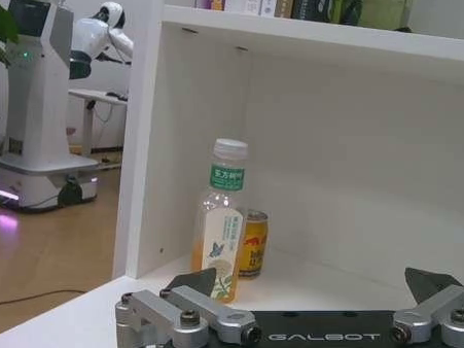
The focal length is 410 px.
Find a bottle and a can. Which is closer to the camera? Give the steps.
Bottle: pixel (221, 208), depth ≈ 48.3 cm
Can: pixel (255, 236), depth ≈ 57.6 cm
Comparison: 48.3 < 57.6
Closer: bottle
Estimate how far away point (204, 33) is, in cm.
51.7
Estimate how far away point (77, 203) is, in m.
2.831
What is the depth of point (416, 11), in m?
0.590
